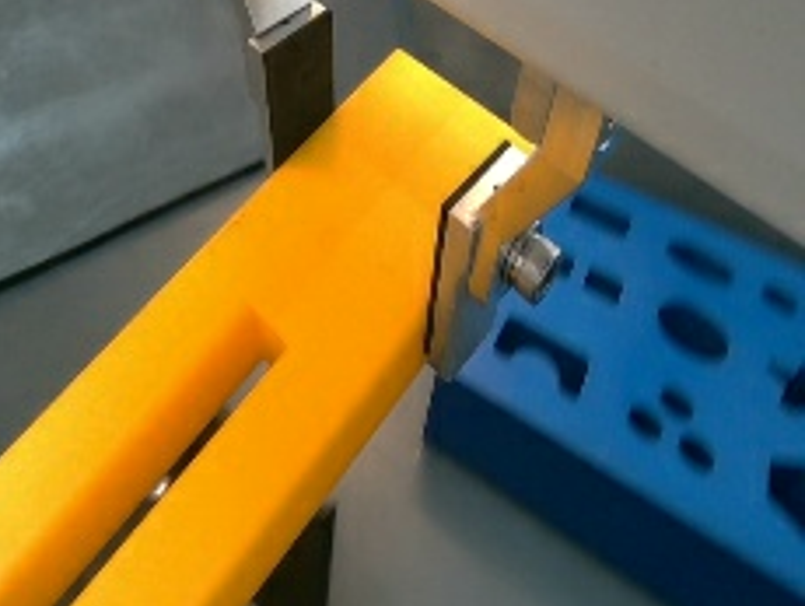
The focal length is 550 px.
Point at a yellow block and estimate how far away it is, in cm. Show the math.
Pixel: (323, 274)
Opposite edges: (113, 341), (323, 498)
Size in pixels = sqrt((323 - 113)**2 + (498 - 341)**2) = 262 px
Physical size ~ 5.3 cm
Depth = focal length * physical size / size in pixels = 550 * 5.3 / 262 = 11.1 cm
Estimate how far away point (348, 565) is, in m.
0.287
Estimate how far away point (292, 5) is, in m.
0.128
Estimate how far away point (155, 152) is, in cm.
44.0
